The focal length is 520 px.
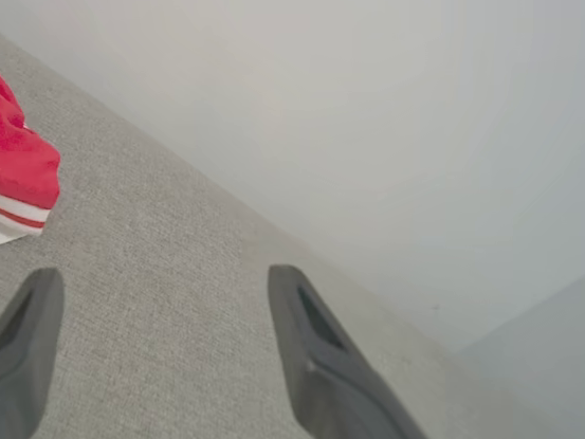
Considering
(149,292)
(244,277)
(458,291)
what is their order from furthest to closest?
(458,291)
(244,277)
(149,292)

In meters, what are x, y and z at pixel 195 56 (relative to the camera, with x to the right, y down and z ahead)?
(-0.104, -0.176, 0.551)

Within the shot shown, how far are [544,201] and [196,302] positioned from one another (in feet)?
1.847

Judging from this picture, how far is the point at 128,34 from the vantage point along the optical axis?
0.525 metres

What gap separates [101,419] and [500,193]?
2.000ft

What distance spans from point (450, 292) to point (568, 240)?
16.0cm

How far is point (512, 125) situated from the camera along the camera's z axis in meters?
0.649

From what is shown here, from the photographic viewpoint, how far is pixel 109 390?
0.219m

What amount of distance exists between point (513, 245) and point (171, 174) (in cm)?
53.8

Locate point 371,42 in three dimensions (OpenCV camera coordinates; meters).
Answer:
(0.079, -0.184, 0.567)

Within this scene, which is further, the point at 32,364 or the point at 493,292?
the point at 493,292

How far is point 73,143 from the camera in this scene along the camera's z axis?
32.0 cm

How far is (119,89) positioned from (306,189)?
261 millimetres

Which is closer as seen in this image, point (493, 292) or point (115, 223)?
point (115, 223)

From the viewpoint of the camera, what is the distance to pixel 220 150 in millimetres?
625

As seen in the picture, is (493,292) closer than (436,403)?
No

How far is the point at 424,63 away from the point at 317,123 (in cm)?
12.5

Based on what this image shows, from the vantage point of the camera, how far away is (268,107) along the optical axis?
23.53 inches

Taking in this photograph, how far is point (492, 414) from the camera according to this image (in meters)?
0.509

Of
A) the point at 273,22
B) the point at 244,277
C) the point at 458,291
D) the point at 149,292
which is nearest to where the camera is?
the point at 149,292

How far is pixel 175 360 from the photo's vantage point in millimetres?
256

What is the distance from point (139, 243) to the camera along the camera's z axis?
0.295 metres

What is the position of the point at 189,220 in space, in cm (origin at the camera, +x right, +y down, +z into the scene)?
(-7.0, 0.1, 35.4)
